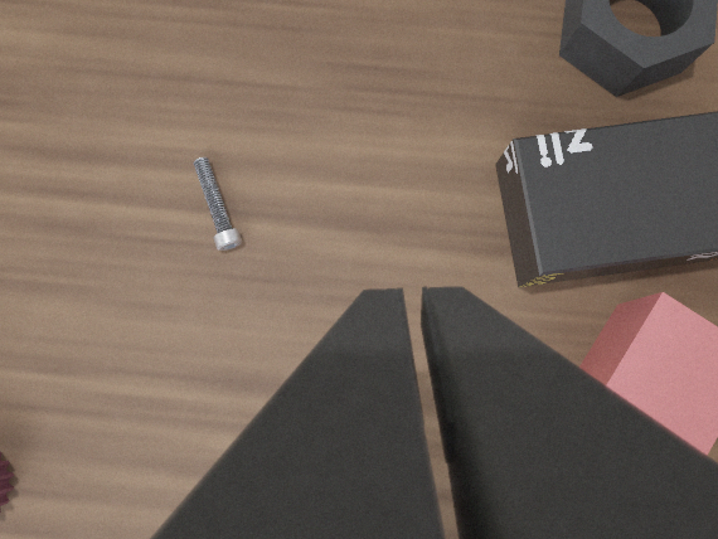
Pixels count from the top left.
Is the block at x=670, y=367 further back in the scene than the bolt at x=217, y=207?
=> no
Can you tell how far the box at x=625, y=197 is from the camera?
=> 18.6 cm
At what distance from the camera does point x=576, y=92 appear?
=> 21.6 cm
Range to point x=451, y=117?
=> 21.4 cm
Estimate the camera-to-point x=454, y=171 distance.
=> 21.1 cm
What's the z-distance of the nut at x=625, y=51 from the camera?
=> 19.6 cm
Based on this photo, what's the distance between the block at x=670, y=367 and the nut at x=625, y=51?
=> 9.0 cm
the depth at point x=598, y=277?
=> 20.7 cm
